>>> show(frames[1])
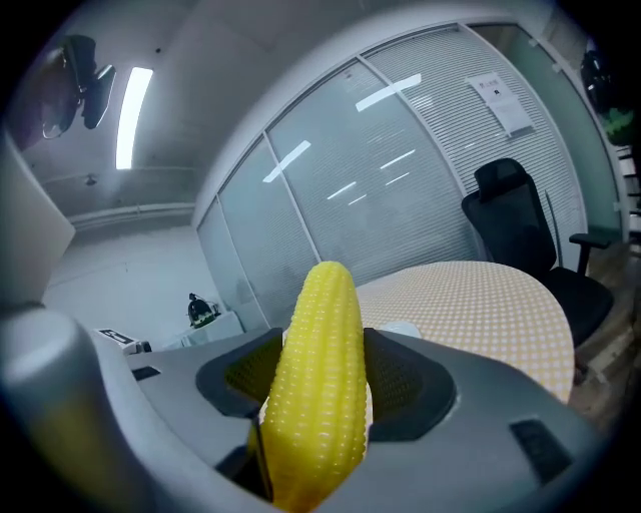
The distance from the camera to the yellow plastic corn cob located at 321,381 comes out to 0.059 meters.
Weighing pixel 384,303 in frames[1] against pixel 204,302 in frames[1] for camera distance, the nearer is pixel 384,303 in frames[1].
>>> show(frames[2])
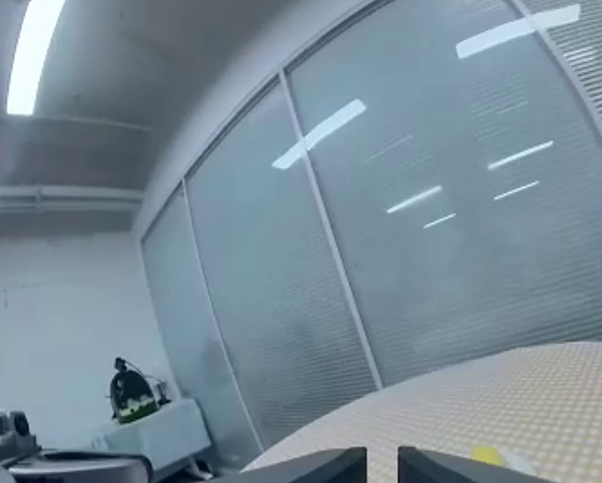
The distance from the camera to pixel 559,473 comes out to 0.142 meters.
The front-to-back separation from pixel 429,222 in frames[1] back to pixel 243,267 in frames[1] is 0.912 meters.
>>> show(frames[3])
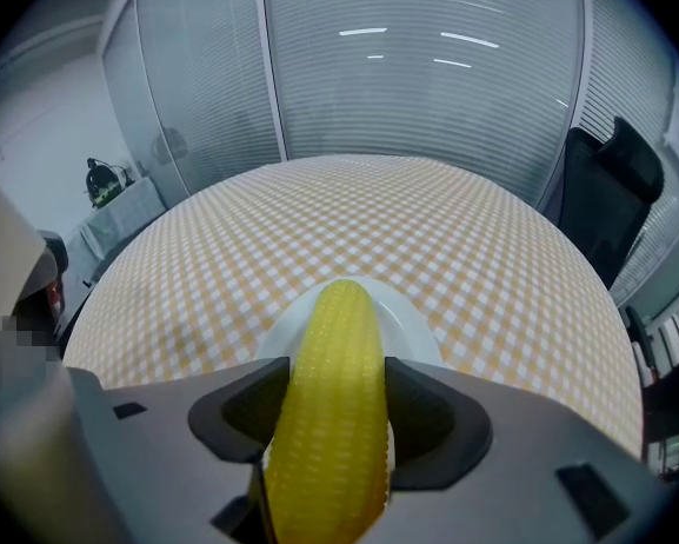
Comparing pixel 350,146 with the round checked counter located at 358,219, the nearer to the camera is the round checked counter located at 358,219.
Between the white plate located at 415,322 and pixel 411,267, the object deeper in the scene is pixel 411,267.
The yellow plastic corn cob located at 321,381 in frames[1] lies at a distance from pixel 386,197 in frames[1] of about 1.018 meters.
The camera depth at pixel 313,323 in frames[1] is 0.080 meters.
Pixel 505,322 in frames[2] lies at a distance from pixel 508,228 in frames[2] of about 0.318 meters.
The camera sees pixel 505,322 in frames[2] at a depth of 0.701 meters.
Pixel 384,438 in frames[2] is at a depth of 0.429 meters.
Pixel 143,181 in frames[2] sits 2.667 meters from the camera.
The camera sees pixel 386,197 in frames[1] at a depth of 0.886 meters.
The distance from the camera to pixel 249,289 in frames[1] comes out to 1.744 meters.
